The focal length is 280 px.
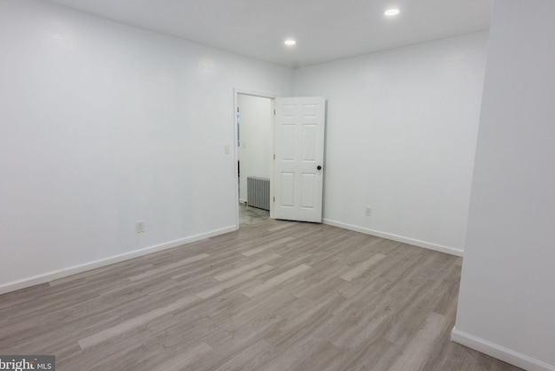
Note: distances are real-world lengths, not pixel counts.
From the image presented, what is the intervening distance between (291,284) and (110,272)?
199 cm

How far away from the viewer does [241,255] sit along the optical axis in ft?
11.6

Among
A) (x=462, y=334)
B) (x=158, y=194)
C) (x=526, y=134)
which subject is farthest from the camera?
(x=158, y=194)

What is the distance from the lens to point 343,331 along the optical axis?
2.15 meters

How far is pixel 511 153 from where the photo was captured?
177cm

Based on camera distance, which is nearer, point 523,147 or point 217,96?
point 523,147

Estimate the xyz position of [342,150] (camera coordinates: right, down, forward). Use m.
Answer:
(1.07, -0.57, 4.65)

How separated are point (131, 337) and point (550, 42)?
3300 mm

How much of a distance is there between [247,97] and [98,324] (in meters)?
4.92

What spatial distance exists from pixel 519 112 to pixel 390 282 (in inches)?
75.1

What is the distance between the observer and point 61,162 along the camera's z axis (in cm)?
283

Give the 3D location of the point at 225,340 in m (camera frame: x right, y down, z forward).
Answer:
(-0.38, 1.13, 2.04)

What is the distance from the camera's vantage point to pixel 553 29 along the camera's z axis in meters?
1.60

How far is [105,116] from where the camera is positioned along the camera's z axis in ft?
10.1

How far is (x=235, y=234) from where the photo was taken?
4356mm

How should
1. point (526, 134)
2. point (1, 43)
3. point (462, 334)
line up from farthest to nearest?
point (1, 43) → point (462, 334) → point (526, 134)

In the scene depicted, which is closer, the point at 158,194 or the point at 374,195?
the point at 158,194

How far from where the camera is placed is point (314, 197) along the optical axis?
490 centimetres

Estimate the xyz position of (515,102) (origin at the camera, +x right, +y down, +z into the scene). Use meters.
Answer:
(1.47, -0.51, 1.73)

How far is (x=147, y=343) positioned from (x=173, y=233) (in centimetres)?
190

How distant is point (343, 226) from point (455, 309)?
2.36 meters

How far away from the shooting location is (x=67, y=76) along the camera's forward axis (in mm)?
2799

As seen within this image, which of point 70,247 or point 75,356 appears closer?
point 75,356
